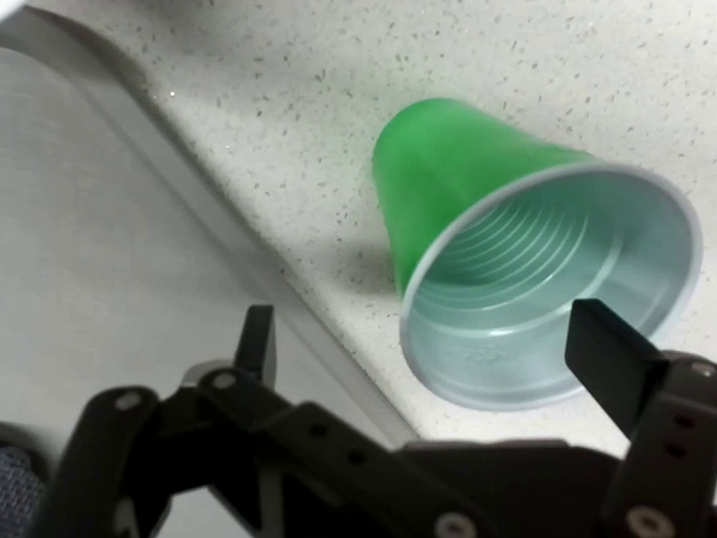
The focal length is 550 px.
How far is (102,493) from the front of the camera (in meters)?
0.081

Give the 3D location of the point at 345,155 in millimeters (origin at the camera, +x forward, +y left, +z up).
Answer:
(254, 6, 53)

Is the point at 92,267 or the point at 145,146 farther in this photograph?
the point at 92,267

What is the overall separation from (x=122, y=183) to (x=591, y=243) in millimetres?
196

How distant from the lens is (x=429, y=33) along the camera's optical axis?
0.232 m

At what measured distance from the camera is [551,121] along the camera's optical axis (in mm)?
266

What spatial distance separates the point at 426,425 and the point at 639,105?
0.231 meters

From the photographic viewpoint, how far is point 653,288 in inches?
7.46

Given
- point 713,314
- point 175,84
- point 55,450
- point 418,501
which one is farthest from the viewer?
point 713,314

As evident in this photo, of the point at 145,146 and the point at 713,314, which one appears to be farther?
the point at 713,314

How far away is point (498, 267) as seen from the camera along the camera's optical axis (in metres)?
0.238

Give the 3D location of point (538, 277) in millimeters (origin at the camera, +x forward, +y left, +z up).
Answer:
(226, -72, -3)

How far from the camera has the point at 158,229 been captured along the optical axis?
9.93 inches

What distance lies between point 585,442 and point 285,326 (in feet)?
0.855

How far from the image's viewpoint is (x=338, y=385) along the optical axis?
0.335 metres

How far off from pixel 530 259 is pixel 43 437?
0.286 meters

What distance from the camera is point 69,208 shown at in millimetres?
238

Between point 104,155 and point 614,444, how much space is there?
1.336 feet

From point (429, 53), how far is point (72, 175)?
16.4 cm

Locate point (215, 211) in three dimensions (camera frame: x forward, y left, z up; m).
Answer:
(0.245, 0.066, 0.027)

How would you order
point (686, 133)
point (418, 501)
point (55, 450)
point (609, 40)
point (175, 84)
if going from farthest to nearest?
1. point (55, 450)
2. point (686, 133)
3. point (609, 40)
4. point (175, 84)
5. point (418, 501)

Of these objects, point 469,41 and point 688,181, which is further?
point 688,181

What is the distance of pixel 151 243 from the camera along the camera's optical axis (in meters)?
0.255
